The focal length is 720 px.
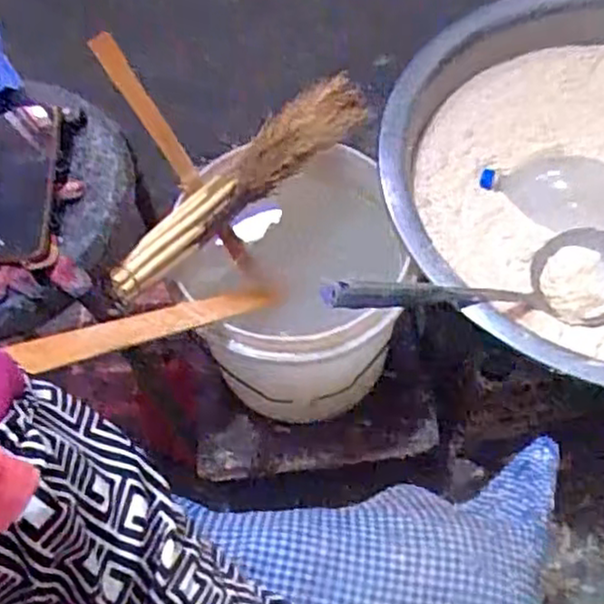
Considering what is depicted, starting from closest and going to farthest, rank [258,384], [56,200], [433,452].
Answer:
[56,200]
[258,384]
[433,452]

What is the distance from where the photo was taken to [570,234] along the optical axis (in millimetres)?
771

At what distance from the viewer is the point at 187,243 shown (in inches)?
27.64

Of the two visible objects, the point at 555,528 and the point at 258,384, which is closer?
the point at 258,384

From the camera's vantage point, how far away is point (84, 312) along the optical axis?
63.1cm

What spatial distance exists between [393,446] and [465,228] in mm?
273

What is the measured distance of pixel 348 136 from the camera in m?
0.795

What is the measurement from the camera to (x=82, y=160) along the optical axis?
0.704 metres

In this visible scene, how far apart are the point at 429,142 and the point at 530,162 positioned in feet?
0.381

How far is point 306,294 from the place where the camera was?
0.758m

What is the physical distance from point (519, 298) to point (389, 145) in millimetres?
230

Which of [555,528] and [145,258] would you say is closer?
[145,258]

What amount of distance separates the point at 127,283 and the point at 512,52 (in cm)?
57.9

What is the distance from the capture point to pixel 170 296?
28.09 inches

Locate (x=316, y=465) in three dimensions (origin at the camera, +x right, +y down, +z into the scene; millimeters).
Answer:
(18, 202, 875)

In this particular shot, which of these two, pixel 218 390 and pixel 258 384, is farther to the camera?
pixel 218 390

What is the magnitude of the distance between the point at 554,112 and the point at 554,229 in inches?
6.32

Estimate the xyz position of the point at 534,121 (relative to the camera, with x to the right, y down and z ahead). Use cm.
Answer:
(26.9, -20.7, 84.7)

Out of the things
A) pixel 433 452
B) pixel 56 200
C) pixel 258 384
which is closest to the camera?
pixel 56 200

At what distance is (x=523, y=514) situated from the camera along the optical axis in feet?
1.718

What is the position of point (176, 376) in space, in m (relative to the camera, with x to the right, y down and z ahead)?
(-0.153, 0.092, 0.872)

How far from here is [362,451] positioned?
0.866 meters

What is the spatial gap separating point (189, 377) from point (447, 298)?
14.14 inches
